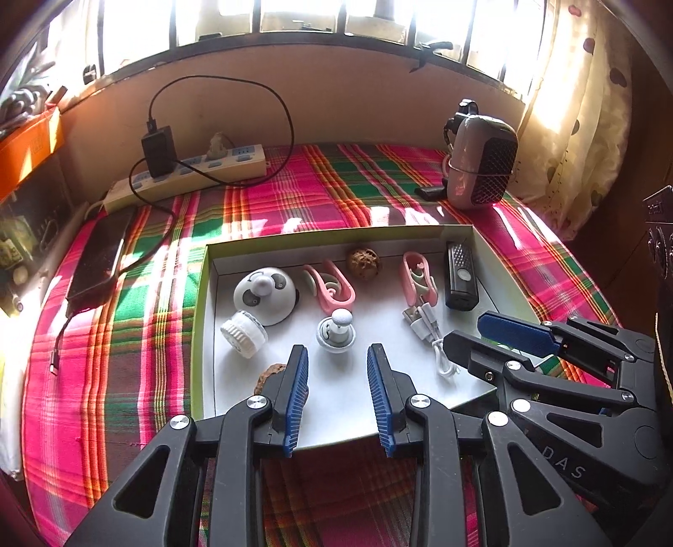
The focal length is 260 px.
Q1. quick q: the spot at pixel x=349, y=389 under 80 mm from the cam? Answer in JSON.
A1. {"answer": false}

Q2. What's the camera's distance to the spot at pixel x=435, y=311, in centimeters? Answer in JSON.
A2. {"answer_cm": 19.8}

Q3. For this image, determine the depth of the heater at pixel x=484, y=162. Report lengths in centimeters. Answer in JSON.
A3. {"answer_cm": 24.8}

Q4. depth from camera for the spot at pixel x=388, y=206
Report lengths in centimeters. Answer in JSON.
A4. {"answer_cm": 29.6}

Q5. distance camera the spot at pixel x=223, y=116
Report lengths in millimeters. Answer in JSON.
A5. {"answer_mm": 333}

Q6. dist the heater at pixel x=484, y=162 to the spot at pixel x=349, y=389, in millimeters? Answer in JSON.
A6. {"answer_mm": 287}

